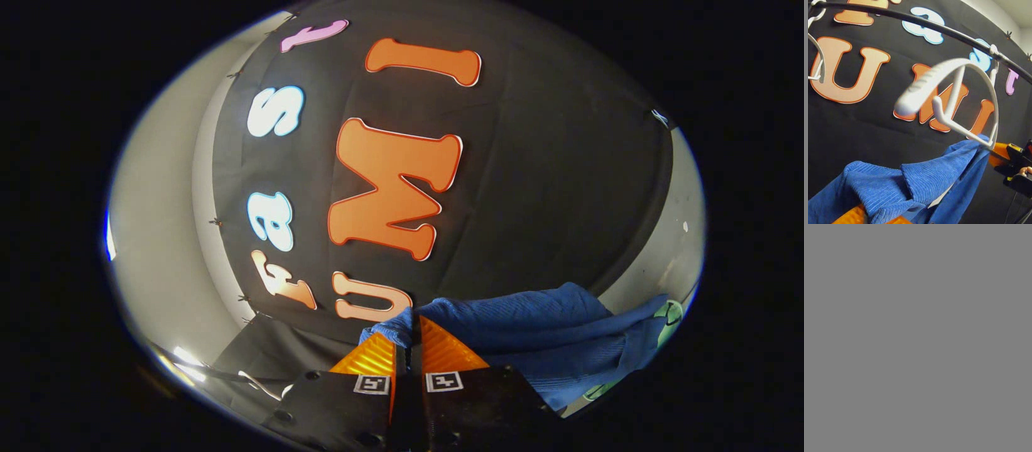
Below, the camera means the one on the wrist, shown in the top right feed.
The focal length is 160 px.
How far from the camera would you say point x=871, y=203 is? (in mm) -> Roughly 98 mm.
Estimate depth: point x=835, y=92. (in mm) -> Roughly 569 mm from the viewpoint.
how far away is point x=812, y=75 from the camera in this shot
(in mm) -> Roughly 528 mm from the viewpoint.
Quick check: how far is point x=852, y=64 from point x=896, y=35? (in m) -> Somewhere around 0.242 m.
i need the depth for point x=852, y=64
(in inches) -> 22.6 in, roughly.
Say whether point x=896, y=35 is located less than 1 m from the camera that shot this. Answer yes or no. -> Yes.
